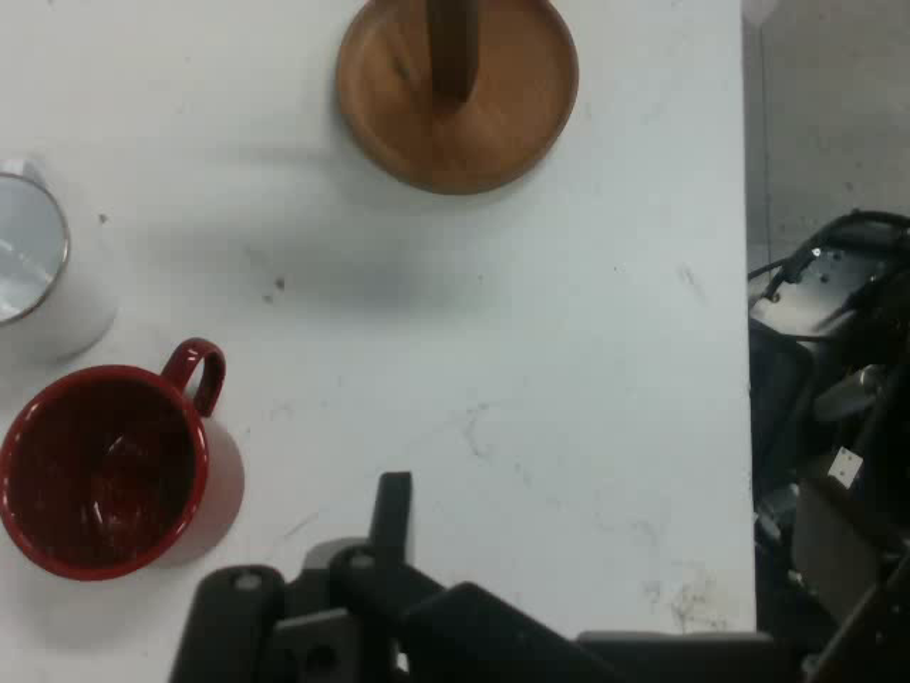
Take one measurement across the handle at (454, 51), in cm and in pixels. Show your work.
True size ~ 2.8 cm
Endpoints: (431, 51), (478, 51)
Size in the image = 478 - 431 = 47 px
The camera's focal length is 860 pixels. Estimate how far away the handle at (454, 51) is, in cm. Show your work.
Depth = focal length * true size / size in the image = 860 * 2.8 / 47 = 51.2 cm
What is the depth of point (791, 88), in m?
1.27
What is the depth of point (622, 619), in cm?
48.4
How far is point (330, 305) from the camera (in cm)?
53.9
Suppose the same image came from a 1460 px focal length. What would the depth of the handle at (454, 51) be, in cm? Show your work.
Depth = focal length * true size / size in the image = 1460 * 2.8 / 47 = 87.0 cm
